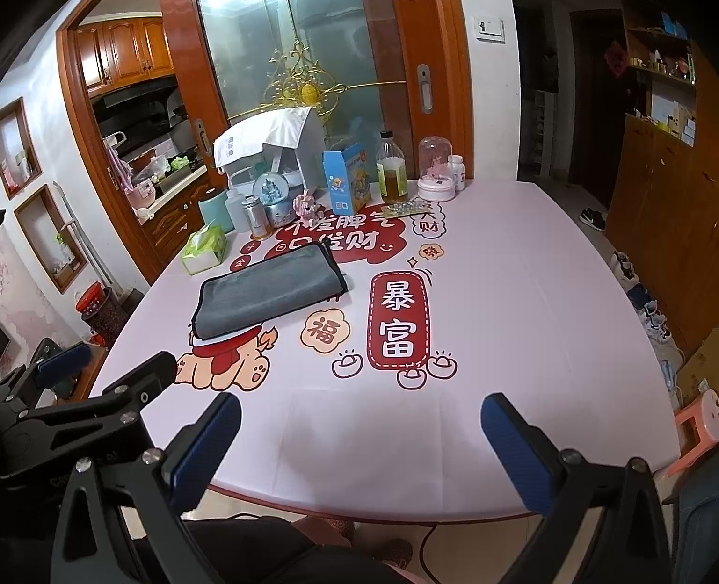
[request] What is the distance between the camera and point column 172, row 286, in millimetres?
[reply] 653 millimetres
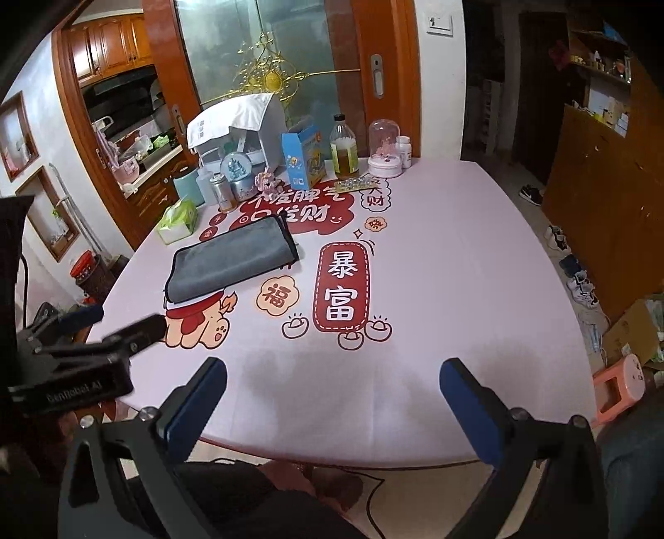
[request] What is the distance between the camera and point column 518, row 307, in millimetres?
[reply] 372 millimetres
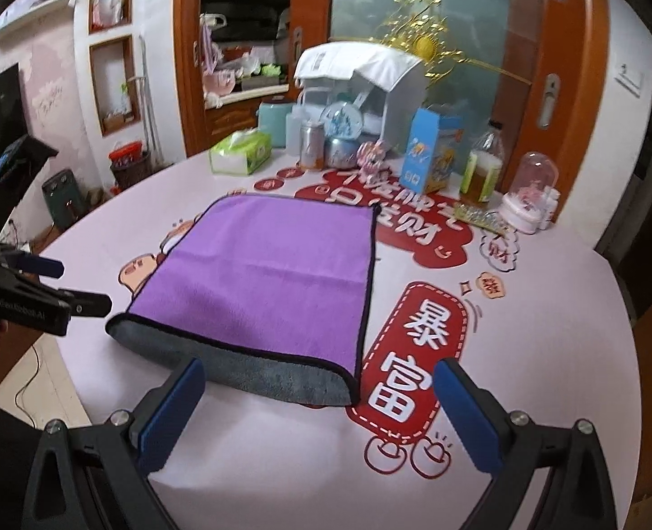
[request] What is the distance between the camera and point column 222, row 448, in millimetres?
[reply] 194 millimetres
